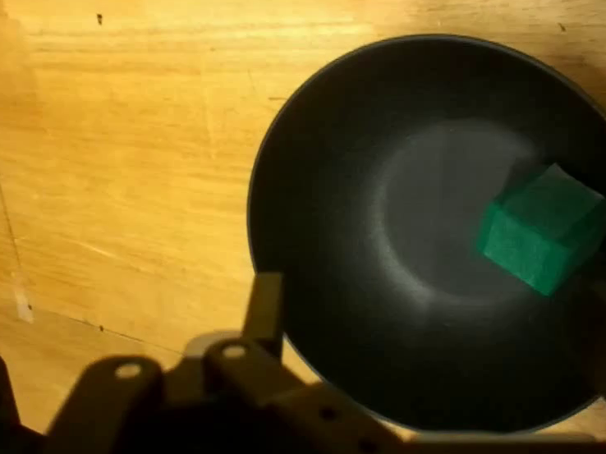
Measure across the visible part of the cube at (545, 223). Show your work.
True size ≈ 4.6 cm
Edge pixels: (511, 275), (575, 179)
Size in the image = √((575 - 511)² + (275 - 179)²) = 115 px
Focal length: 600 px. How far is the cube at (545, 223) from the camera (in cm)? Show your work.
Depth = focal length · true size / size in the image = 600 · 4.6 / 115 = 24.0 cm
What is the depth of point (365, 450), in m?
0.083
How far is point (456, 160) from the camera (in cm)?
28.6
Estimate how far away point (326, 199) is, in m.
0.303
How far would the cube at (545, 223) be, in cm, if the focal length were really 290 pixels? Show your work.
Depth = focal length · true size / size in the image = 290 · 4.6 / 115 = 11.6 cm
